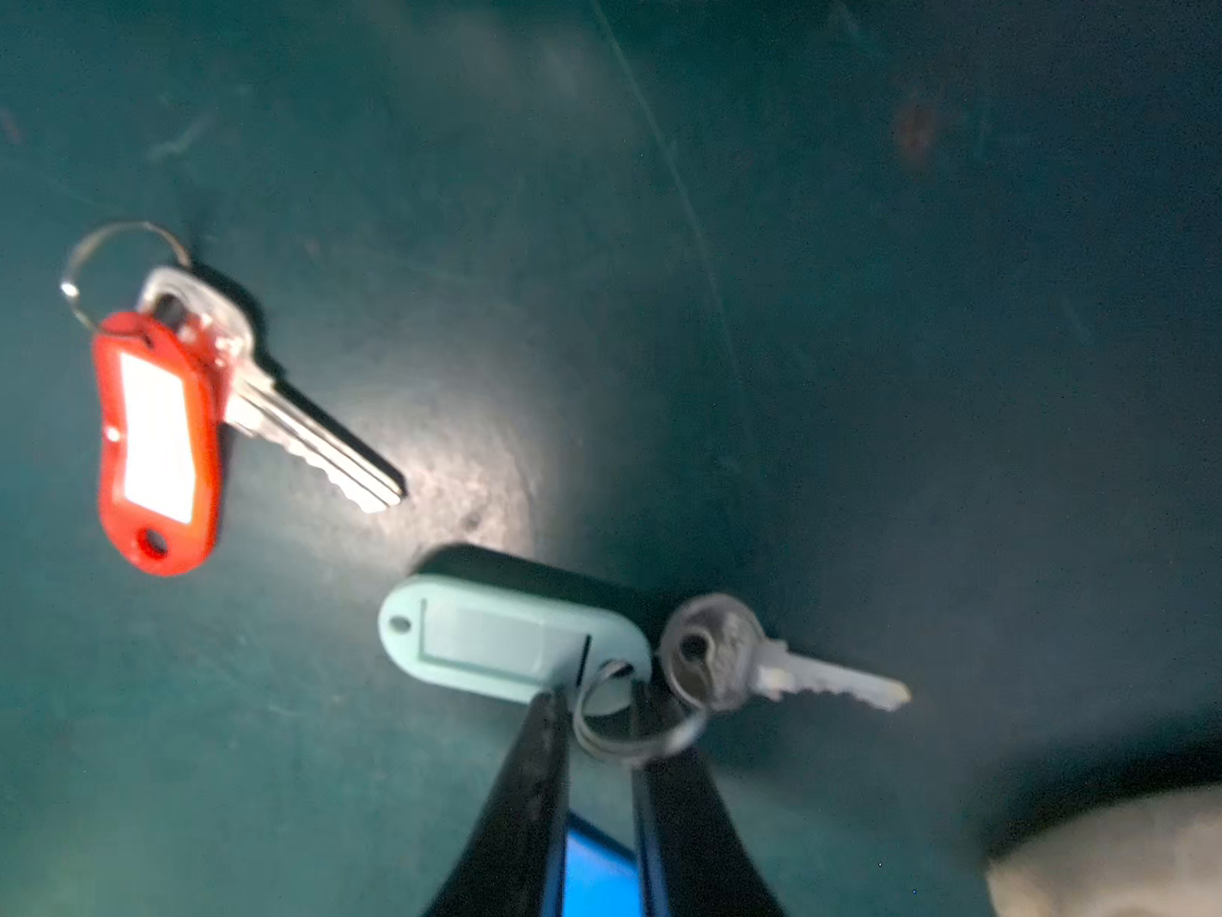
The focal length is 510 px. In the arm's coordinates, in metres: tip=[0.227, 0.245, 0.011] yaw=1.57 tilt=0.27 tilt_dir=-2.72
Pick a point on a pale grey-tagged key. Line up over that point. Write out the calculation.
Pale grey-tagged key: pixel (507, 642)
Going straight down, the gripper lands at: (605, 741)
Gap right in the image ≈ -0.018 m
Gap up in the image ≈ 0.018 m
Image right, in the arm's axes = (cos(yaw), sin(yaw)) = (cos(1.57), sin(1.57)) = (0.001, 1.000)
Image up, in the arm's axes = (-sin(yaw), cos(yaw)) = (-1.000, 0.001)
Move = gap right * image right + gap up * image up = -0.018 * (0.001, 1.000) + 0.018 * (-1.000, 0.001) = (-0.018, -0.018) m
New position = tip + move = (0.227, 0.245) + (-0.018, -0.018) = (0.209, 0.227) m
Distance to move = sqrt((-0.018)^2 + (-0.018)^2) = 0.025 m
Lined up to begin with (within 0.02 m)? 0.025 >= 0.02, so no
